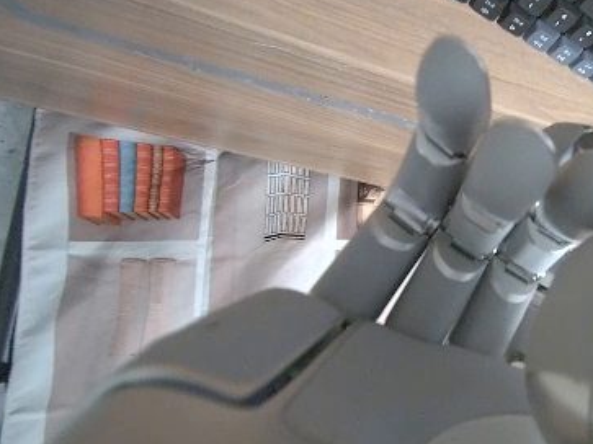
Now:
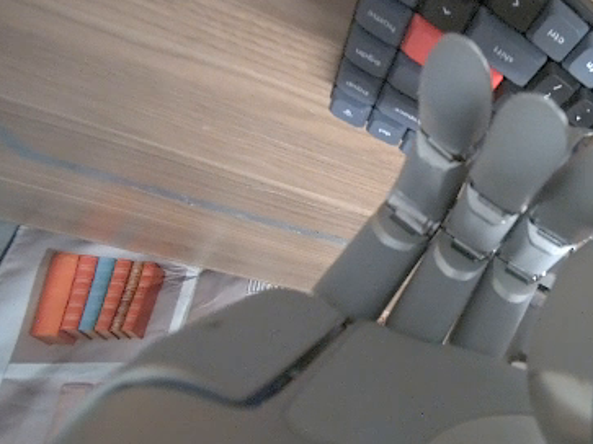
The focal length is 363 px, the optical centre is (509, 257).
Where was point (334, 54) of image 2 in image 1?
out of view
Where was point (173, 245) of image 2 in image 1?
[188, 124]
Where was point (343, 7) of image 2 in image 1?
out of view
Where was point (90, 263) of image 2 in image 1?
[113, 147]
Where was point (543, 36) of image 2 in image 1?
out of view
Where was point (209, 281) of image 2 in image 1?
[230, 163]
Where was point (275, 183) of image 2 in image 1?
[277, 35]
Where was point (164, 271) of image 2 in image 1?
[184, 155]
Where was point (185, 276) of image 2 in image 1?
[205, 160]
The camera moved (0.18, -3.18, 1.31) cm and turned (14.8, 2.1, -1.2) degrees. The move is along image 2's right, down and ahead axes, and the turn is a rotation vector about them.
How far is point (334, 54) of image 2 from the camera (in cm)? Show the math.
Same point in image 1: out of view, so can't triangulate
Estimated depth ≈ 18.4 cm
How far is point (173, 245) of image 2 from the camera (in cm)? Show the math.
Same point in image 1: (188, 124)
Lens distortion: small, but non-square pixels can throw off triangulation
Estimated depth ≈ 47.9 cm
